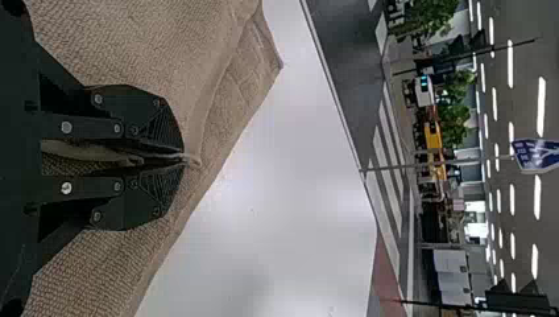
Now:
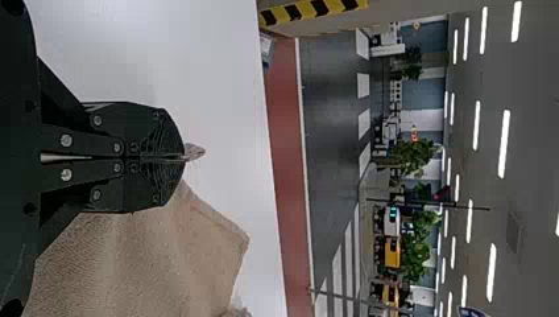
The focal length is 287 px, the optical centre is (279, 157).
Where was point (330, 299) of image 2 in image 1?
[378, 173]
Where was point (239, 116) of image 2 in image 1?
out of view
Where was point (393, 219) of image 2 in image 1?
[425, 89]
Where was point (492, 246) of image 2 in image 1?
[540, 80]
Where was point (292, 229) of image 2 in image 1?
hidden
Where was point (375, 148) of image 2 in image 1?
[390, 18]
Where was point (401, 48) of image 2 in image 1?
out of view
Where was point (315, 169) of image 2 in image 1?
[332, 52]
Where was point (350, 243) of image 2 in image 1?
[385, 123]
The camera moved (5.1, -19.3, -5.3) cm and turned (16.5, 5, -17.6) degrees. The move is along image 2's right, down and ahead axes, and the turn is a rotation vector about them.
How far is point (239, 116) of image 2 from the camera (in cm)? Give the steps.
In image 1: out of view, so can't triangulate
Depth ≈ 45.3 cm
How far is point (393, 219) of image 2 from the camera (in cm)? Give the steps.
In image 1: (425, 89)
Lens distortion: small
Corrected for the turn = (425, 89) rotated by (-16.5, -5, 17.6) degrees = (395, 214)
Shift in y = 214 - 219 = -5 px, too small to triangulate
Depth ≈ 803.3 cm
